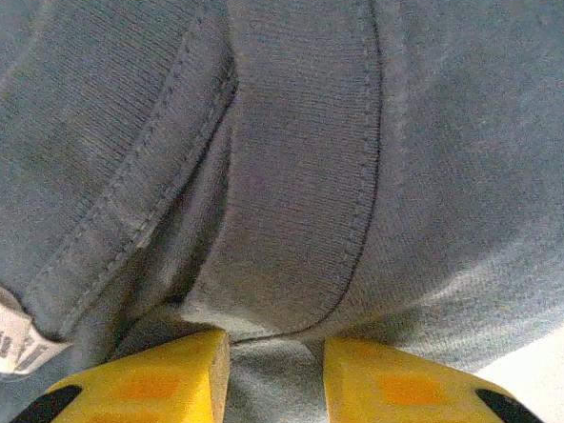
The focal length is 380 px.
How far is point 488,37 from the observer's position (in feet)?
0.25

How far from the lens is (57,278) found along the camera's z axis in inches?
3.29

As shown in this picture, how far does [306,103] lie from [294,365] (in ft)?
0.21

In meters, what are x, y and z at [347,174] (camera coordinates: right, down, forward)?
(0.013, -0.007, 0.076)

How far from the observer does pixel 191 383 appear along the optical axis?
65mm

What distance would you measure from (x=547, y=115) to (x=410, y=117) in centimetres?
2.6

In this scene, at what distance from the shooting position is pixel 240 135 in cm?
7.4

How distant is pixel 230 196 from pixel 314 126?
0.88 inches

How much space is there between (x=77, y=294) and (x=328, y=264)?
0.06 m

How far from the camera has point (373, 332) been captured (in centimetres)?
8.4

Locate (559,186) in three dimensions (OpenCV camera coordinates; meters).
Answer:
(0.055, -0.005, 0.075)

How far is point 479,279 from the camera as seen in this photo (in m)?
0.08

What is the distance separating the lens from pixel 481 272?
0.255 feet

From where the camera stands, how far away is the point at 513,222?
76mm

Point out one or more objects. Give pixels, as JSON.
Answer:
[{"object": "ribbed band", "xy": [301, 176]}]
